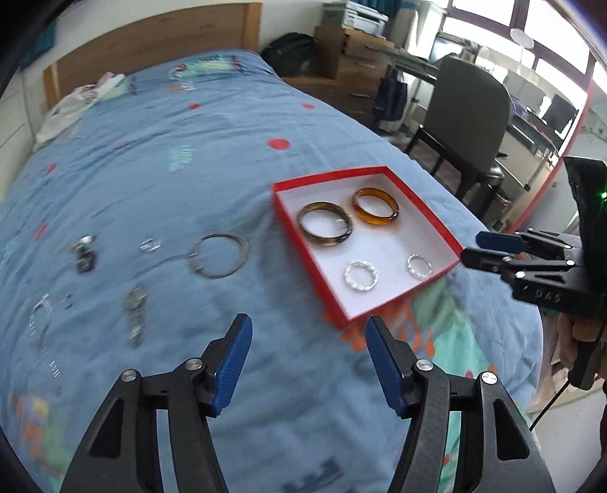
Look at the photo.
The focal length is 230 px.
<question>distance from camera to pixel (171, 179)?
A. 33 centimetres
B. 7 centimetres
C. 19 centimetres
D. 11 centimetres</question>
<answer>A</answer>
<question>closer one? pixel (499, 310) / pixel (390, 378)
A. pixel (499, 310)
B. pixel (390, 378)</question>
<answer>B</answer>
<question>What's the camera depth reading for pixel (151, 166)?
A. 61 centimetres
B. 12 centimetres
C. 35 centimetres
D. 20 centimetres</question>
<answer>C</answer>
<question>If you stretched a string from pixel (111, 213) straight to pixel (145, 92), how long would it be?
A. 42 centimetres
B. 90 centimetres</question>
<answer>B</answer>
<question>Tell me the distance between the camera and pixel (111, 213).
A. 13 centimetres
B. 9 centimetres
C. 19 centimetres
D. 27 centimetres</question>
<answer>D</answer>
<question>Could you tell me how far apart pixel (151, 166) and pixel (171, 179) really are?
A. 8 centimetres
B. 4 centimetres</question>
<answer>A</answer>
